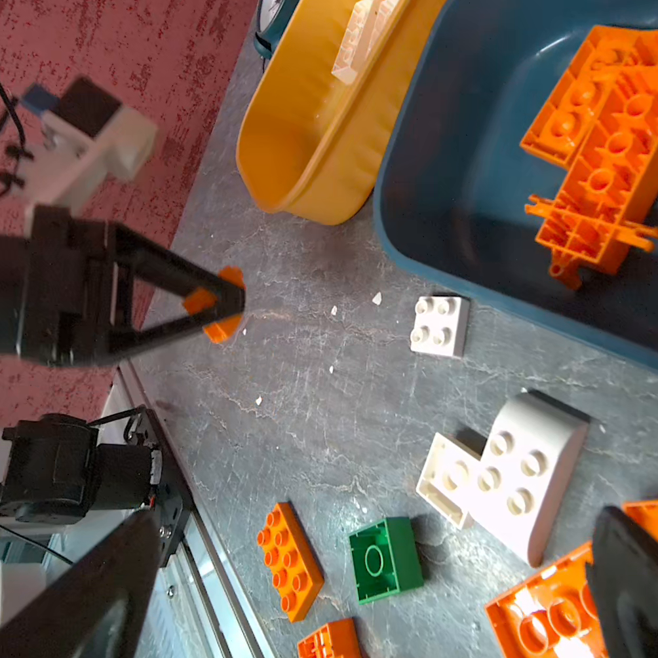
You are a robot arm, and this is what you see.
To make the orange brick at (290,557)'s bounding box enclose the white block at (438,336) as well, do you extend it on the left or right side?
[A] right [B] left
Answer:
A
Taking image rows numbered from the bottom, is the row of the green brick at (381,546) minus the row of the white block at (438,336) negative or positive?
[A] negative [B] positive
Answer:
A
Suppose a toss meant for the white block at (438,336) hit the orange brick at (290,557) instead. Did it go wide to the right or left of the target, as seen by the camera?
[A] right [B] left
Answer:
B
